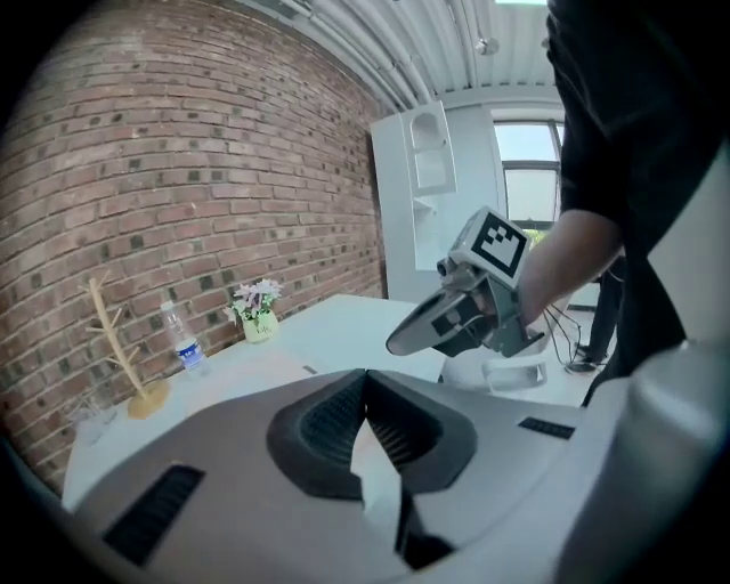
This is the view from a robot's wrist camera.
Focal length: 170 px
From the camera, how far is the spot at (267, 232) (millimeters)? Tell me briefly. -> The spot at (267, 232) is at a depth of 616 mm.
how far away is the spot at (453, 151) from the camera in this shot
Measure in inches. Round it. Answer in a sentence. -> From the lens, the spot at (453, 151) is about 67 in away.
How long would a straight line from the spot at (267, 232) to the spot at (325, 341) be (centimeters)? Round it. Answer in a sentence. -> The actual distance between the spot at (267, 232) and the spot at (325, 341) is close to 48 cm.
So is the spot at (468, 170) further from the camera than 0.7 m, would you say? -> Yep
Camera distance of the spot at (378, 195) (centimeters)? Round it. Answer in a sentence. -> Seen from the camera, the spot at (378, 195) lies at a depth of 131 cm.
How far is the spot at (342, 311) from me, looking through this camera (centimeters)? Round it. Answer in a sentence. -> From where the picture was taken, the spot at (342, 311) is about 70 cm away.
